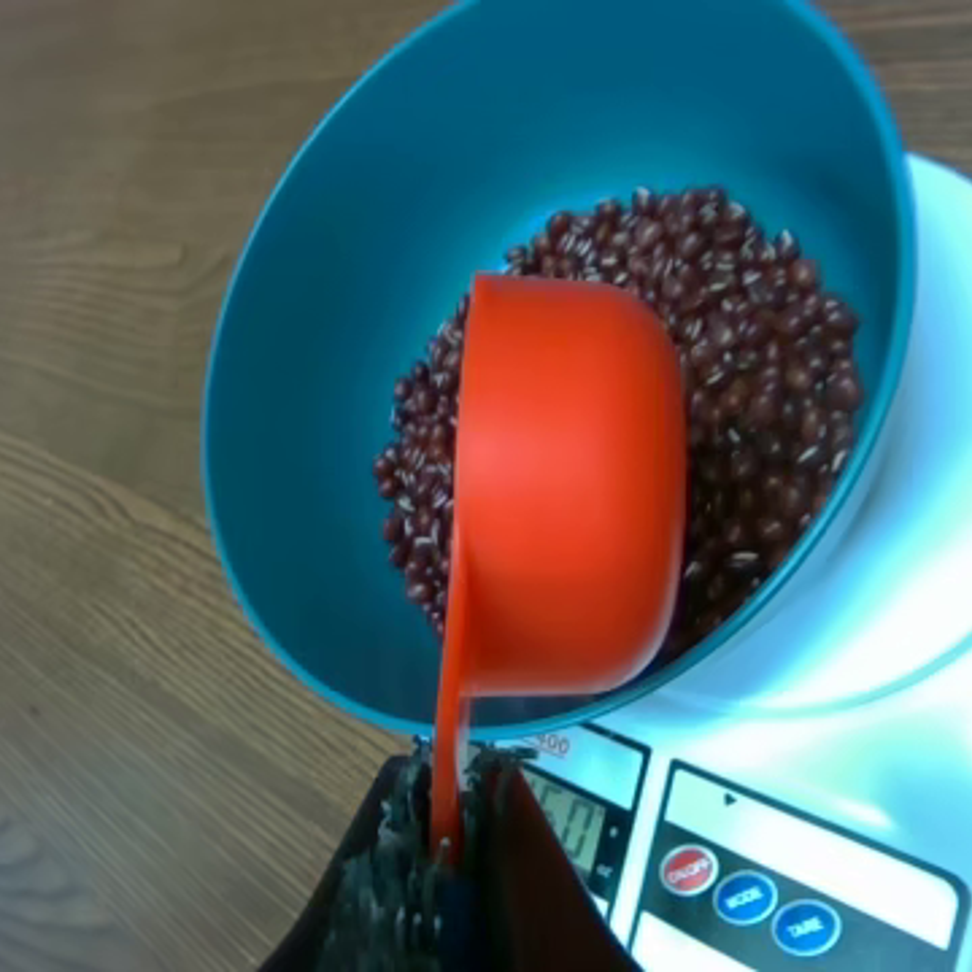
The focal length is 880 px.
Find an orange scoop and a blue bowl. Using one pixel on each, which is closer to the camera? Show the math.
Orange scoop: at (568, 538), depth ≈ 10.6 cm
Blue bowl: at (549, 103), depth ≈ 21.9 cm
Depths: 10.6 < 21.9
Answer: orange scoop
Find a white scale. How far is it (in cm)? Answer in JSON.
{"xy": [789, 805], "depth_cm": 20.1}
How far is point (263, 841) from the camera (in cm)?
31.5
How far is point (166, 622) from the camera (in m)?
0.376
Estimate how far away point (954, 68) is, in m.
0.244
